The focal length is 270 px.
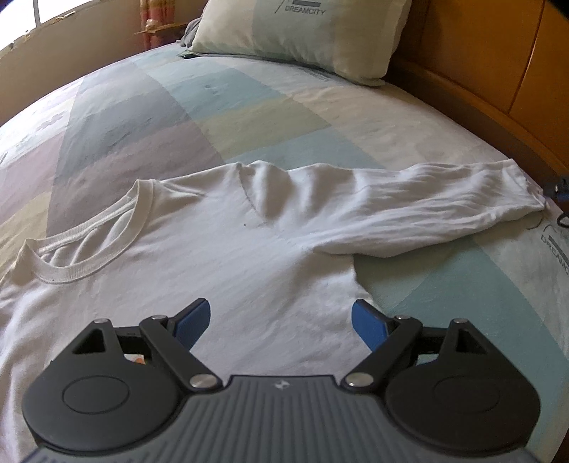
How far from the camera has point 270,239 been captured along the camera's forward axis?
22.6 cm

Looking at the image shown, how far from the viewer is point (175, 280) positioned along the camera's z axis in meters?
0.201

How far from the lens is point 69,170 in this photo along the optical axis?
29.5cm

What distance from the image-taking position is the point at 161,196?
250 millimetres

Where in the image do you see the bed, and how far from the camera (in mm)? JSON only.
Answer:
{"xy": [248, 118], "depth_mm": 363}

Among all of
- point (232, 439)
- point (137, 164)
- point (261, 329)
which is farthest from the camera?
point (137, 164)

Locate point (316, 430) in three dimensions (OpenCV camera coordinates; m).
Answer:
(0.007, 0.039, 0.044)

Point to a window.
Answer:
(21, 17)

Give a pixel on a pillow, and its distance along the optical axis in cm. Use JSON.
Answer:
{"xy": [302, 36], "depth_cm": 45.9}

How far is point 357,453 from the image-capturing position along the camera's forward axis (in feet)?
0.121

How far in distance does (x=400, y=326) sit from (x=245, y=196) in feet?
0.655

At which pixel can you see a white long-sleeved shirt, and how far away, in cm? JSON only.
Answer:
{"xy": [213, 256], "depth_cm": 21.5}

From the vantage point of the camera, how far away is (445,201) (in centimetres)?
26.3

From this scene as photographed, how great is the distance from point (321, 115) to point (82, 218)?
14.12 inches

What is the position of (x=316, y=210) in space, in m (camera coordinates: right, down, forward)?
(0.033, -0.028, 0.250)

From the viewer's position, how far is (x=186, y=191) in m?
0.262

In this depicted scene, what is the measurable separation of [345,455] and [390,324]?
7.3cm

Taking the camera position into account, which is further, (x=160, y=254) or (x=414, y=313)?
(x=160, y=254)

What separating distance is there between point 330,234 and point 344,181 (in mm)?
85

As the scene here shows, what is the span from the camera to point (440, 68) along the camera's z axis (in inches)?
16.29

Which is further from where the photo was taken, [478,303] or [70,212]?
[70,212]
